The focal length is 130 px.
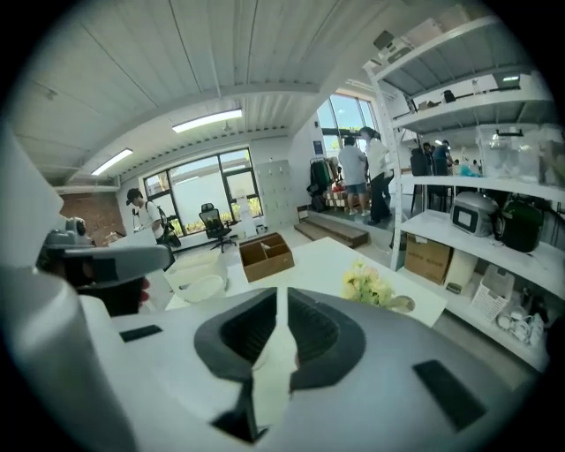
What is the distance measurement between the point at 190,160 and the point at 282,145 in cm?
265.8

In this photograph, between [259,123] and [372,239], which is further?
[259,123]

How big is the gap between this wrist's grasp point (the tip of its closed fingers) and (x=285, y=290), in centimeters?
33.4

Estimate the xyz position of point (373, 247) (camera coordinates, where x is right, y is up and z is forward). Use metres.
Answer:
(1.352, -0.348, 1.723)

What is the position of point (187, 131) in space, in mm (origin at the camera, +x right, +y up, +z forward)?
(-2062, 2032, 2193)

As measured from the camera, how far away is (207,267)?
0.380 meters

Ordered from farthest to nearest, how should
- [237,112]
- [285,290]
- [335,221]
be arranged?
1. [335,221]
2. [237,112]
3. [285,290]

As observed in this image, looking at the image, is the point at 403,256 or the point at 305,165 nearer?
the point at 403,256

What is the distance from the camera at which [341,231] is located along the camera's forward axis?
2084mm

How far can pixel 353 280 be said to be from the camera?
10.57 inches

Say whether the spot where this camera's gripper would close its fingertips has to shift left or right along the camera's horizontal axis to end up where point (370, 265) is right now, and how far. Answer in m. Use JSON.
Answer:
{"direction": "right", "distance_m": 0.319}

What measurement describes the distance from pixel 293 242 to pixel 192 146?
11.682 feet

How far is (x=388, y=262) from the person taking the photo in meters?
1.348

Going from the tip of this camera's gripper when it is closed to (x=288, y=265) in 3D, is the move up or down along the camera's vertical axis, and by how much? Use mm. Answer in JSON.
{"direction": "down", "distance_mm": 107}

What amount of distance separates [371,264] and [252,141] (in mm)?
3880

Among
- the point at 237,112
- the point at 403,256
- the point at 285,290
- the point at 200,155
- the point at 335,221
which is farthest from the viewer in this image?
the point at 200,155

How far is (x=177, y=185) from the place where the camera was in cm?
323.5

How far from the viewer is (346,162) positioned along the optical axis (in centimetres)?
203.6

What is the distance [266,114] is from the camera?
2.481m

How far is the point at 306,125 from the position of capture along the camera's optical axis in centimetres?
344.8

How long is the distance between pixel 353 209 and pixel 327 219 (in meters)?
0.600

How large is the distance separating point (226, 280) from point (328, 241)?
1.693 ft

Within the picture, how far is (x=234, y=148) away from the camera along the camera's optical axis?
11.049 ft

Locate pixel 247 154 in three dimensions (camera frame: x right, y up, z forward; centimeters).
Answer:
(-99.6, 202.8, 353.9)

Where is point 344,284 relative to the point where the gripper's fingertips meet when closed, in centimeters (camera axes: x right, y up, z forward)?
(15.4, -8.9, 17.3)

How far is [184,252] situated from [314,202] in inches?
154.04
